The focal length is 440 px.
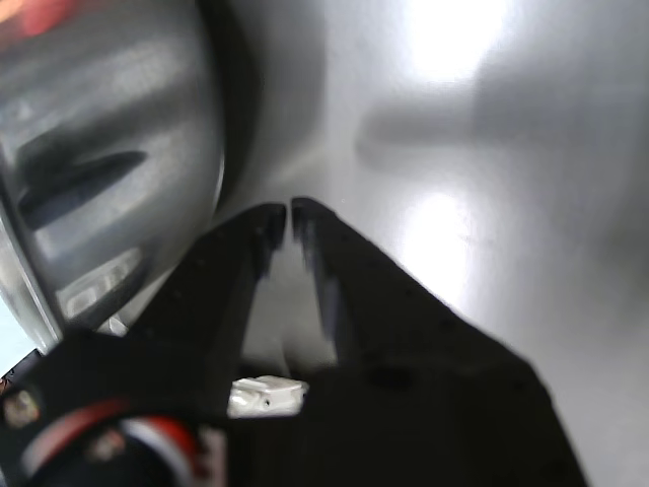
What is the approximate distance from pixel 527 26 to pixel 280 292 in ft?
0.521

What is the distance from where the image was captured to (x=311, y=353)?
0.220 metres

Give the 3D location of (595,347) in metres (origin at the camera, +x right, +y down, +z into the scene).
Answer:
(0.098, 0.035, 0.122)

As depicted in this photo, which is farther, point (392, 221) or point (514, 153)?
point (392, 221)

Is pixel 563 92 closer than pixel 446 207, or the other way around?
pixel 563 92

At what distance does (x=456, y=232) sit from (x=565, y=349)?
60 mm

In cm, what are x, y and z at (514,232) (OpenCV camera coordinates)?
(6.1, -0.4, 12.2)

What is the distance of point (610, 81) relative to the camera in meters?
0.080

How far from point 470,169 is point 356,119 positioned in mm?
39

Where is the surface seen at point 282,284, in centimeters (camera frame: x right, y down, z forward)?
(-1.5, 1.8, 20.3)

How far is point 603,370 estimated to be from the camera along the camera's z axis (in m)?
0.124

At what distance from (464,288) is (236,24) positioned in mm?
123

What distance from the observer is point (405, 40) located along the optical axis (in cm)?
10.9

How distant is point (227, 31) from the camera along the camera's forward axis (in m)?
0.140

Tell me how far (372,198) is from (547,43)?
81 mm

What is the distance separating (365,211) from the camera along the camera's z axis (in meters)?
0.152

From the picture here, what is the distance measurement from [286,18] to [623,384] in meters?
0.176

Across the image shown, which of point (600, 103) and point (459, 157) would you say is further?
point (459, 157)

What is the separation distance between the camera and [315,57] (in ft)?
0.421

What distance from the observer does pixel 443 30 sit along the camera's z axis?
3.98 inches

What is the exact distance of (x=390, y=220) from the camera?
0.148 m
